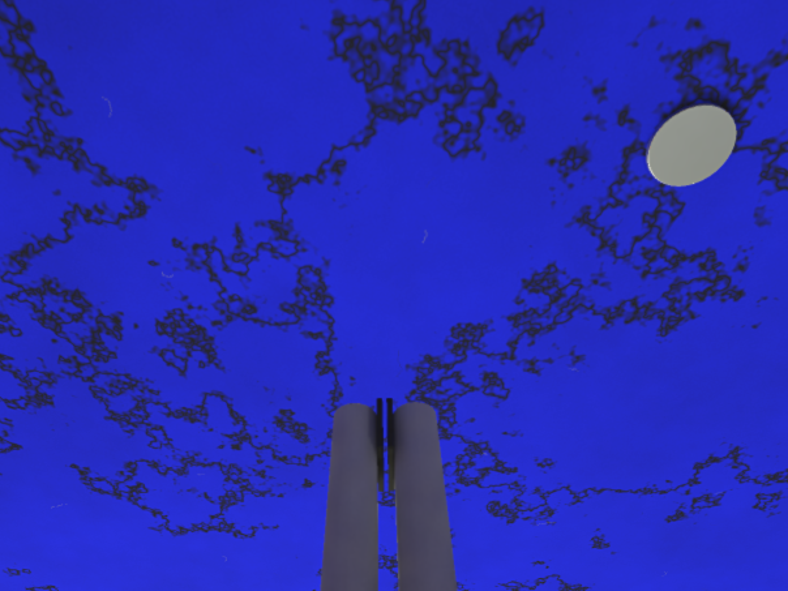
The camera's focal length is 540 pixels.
In the pointing direction, the distance still to close between the jaws and the coin @ (690, 144) is 6.6 cm.
Compared with the jaws, the coin @ (690, 144) is off to the right.
